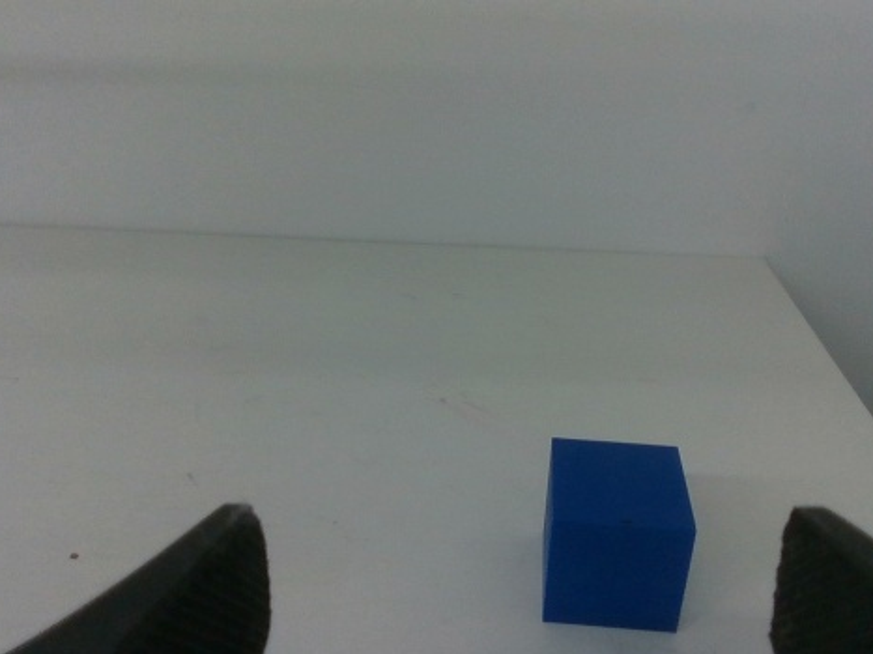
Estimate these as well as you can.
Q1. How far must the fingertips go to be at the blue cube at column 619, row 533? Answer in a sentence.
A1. The blue cube at column 619, row 533 lies roughly 6.9in from the fingertips.

